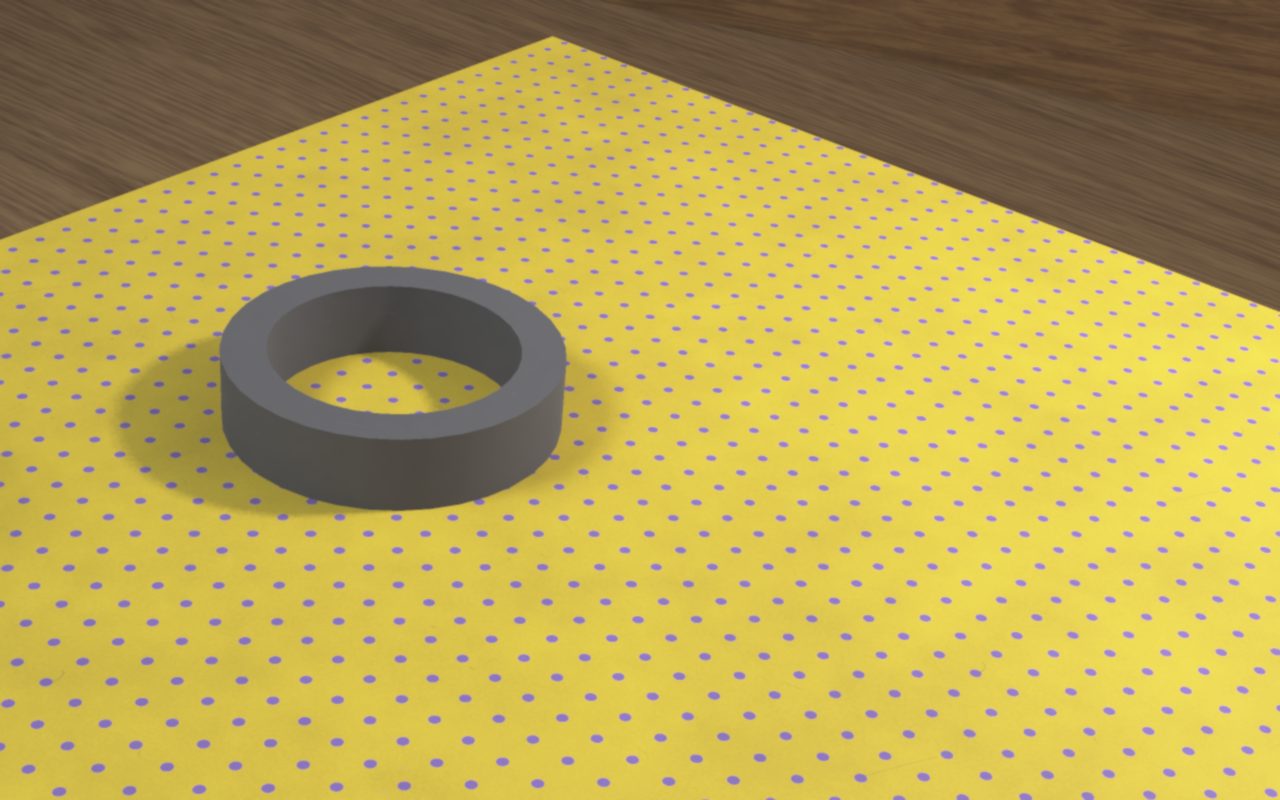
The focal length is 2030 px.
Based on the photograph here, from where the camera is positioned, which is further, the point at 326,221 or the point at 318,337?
the point at 326,221

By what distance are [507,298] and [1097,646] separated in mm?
212

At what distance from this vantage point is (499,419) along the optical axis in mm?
577

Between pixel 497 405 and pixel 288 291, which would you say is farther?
pixel 288 291

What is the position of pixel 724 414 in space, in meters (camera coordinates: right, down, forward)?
(0.026, 0.005, 0.636)

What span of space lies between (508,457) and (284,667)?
0.334 feet

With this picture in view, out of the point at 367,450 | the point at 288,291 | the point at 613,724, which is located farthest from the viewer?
the point at 288,291

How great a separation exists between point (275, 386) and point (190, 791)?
145 millimetres

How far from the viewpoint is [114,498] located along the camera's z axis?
570mm

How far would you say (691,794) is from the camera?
486mm

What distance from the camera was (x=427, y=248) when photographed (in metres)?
0.71

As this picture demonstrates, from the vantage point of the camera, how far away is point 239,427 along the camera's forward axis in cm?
58.6

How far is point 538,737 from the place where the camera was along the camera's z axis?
1.637 ft

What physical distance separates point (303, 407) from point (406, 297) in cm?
7.9

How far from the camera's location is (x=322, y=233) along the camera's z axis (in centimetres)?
71.8

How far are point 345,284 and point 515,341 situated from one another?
59 millimetres

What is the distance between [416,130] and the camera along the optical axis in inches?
31.49

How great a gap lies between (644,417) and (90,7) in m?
2.59

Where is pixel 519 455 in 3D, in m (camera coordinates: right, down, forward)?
(-0.035, 0.016, 0.588)

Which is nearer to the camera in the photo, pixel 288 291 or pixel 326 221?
pixel 288 291

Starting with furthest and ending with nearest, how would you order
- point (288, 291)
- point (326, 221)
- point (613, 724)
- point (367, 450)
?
point (326, 221)
point (288, 291)
point (367, 450)
point (613, 724)

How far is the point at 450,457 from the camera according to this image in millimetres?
572

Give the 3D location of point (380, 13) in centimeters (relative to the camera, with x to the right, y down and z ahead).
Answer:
(-39.5, -58.8, 309.2)
